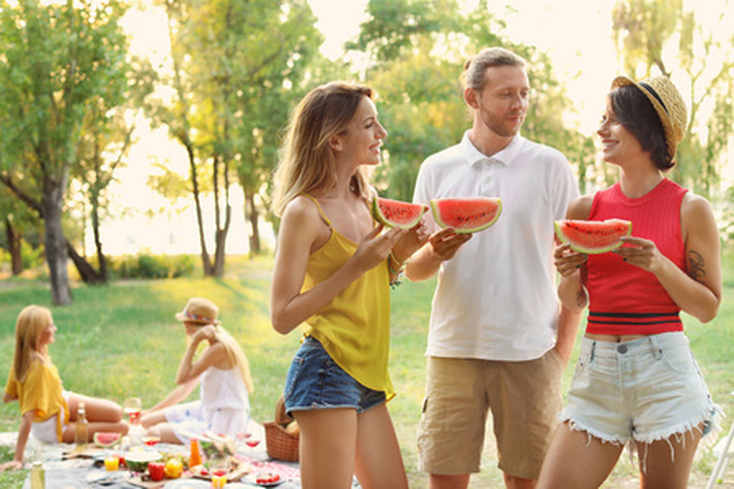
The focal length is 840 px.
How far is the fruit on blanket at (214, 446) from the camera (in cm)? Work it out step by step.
Opposite edges: (200, 443), (234, 444)
Actual size ≈ 22.7 cm
Size in pixels = √((234 - 200)² + (444 - 443)²) = 34 px
Depth = focal length · actual size / size in pixels = 840 · 22.7 / 34 = 560.8 cm
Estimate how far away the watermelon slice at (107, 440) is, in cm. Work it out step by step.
Opposite edges: (93, 437), (121, 438)
Actual size ≈ 20.5 cm
Size in pixels = √((121 - 93)² + (438 - 437)²) = 28 px
Depth = focal length · actual size / size in pixels = 840 · 20.5 / 28 = 615.0 cm
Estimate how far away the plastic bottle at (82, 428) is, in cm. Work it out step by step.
Opposite edges: (81, 401), (81, 449)
Actual size ≈ 33.7 cm
Size in pixels = 449 - 401 = 48 px
Depth = focal length · actual size / size in pixels = 840 · 33.7 / 48 = 589.8 cm
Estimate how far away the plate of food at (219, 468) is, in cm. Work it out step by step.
Opposite edges: (189, 470), (249, 470)
Actual size ≈ 38.2 cm
Size in pixels = 249 - 189 = 60 px
Depth = focal length · actual size / size in pixels = 840 · 38.2 / 60 = 534.8 cm
